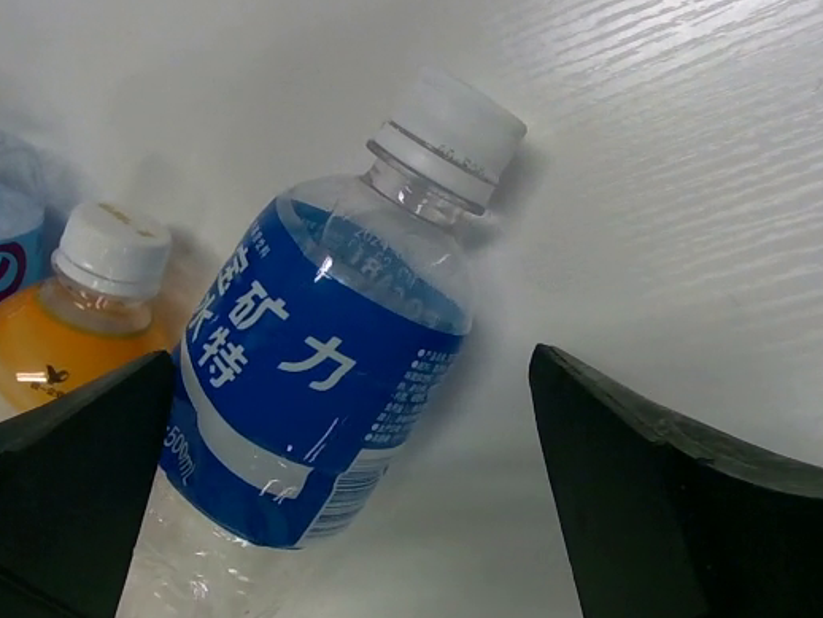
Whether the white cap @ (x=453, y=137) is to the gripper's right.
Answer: yes
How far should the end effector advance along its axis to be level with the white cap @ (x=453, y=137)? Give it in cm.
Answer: 3
